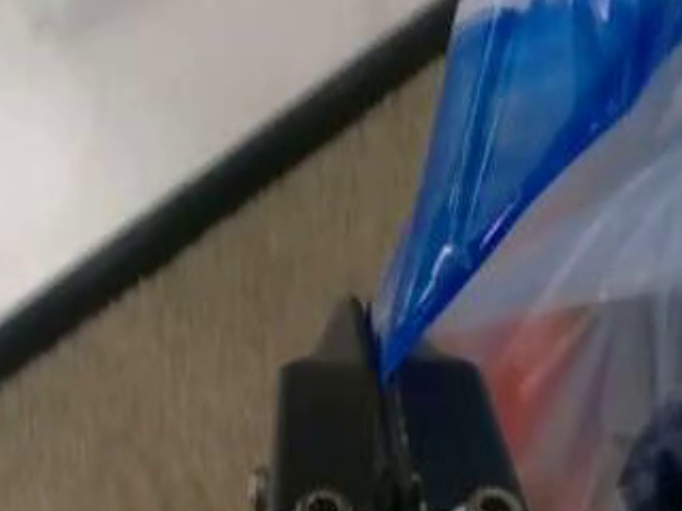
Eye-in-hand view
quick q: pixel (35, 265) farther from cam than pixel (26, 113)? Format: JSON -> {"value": true}
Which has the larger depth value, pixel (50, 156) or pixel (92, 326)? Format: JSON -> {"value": "pixel (92, 326)"}
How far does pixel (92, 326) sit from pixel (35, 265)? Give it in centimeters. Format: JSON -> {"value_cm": 7.4}
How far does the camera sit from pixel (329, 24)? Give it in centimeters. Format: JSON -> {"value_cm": 47.6}
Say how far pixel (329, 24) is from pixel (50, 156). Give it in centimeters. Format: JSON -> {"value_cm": 19.2}
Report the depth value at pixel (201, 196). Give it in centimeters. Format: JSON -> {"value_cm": 50.7}
